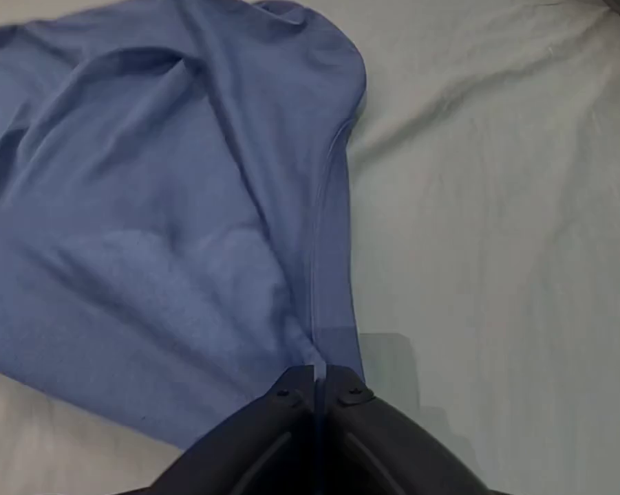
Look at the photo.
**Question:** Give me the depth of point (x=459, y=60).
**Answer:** Roughly 335 mm.

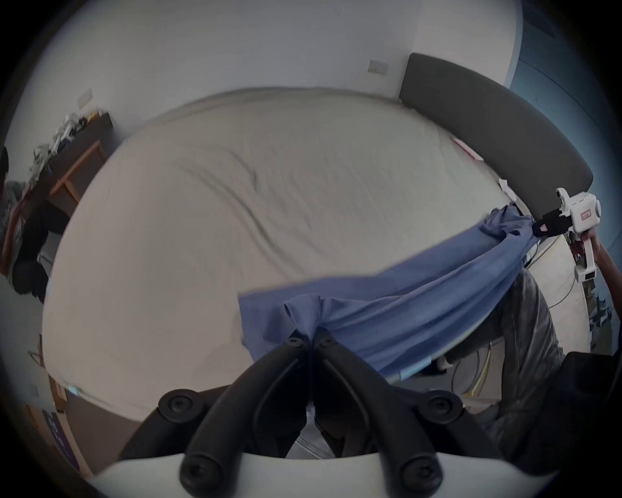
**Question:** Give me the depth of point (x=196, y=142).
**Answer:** Roughly 434 mm.

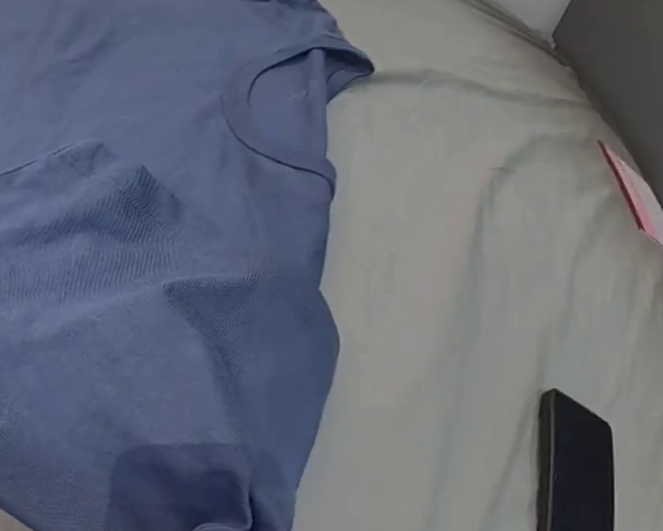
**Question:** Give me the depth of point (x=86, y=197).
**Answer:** Roughly 180 mm.

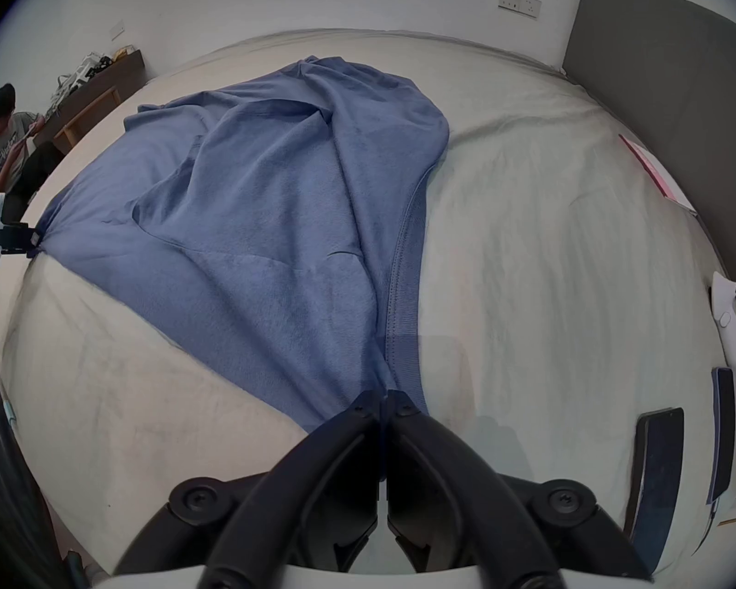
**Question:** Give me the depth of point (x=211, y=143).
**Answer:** Roughly 212 mm.

